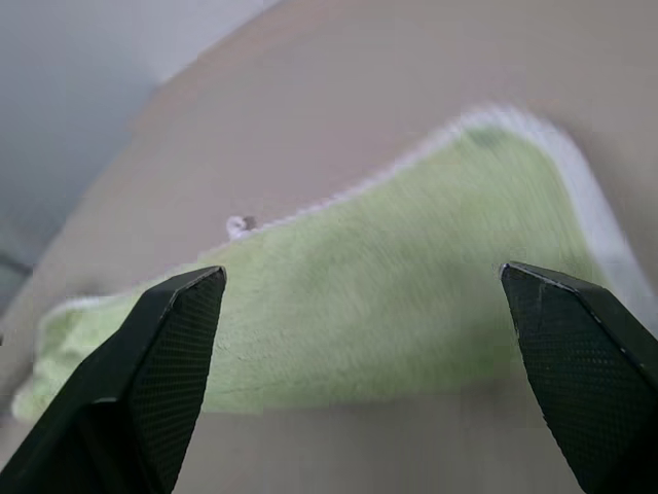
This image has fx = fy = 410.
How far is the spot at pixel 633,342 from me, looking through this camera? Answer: Close to 0.062 m.
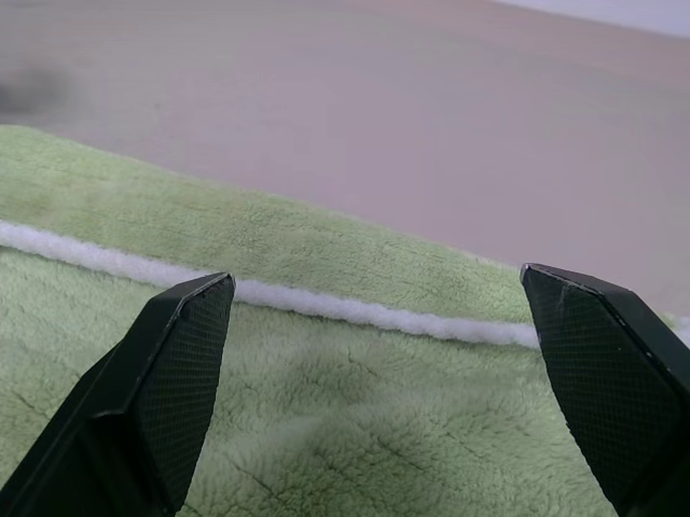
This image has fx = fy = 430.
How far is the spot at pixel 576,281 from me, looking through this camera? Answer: Close to 0.082 m.
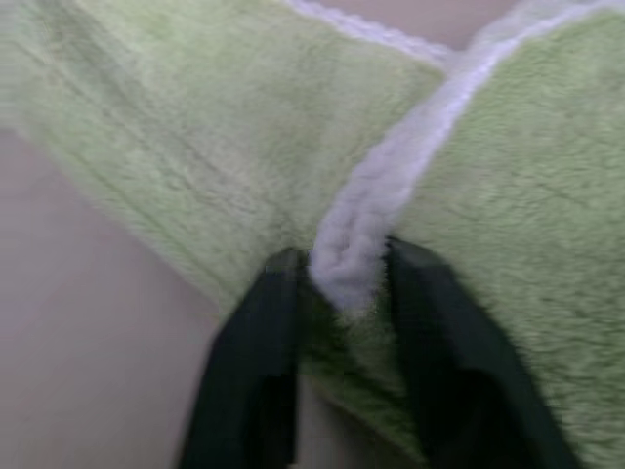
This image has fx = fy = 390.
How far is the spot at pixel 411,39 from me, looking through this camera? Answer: Close to 0.120 m.
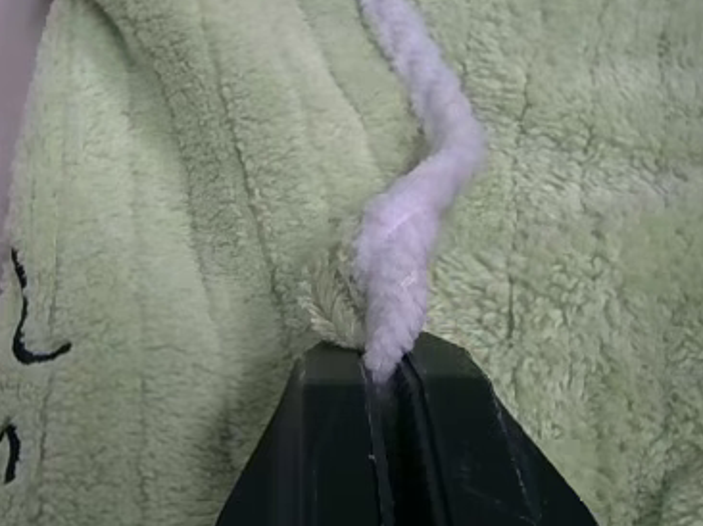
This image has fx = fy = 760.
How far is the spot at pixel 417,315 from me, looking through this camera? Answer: Close to 0.087 m.
